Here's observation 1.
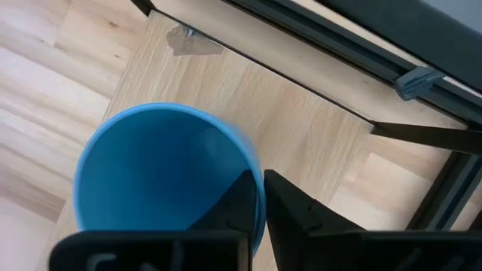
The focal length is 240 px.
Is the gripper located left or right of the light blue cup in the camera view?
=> right
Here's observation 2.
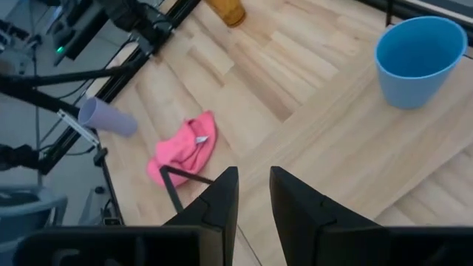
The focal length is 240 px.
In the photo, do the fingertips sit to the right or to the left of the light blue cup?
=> left
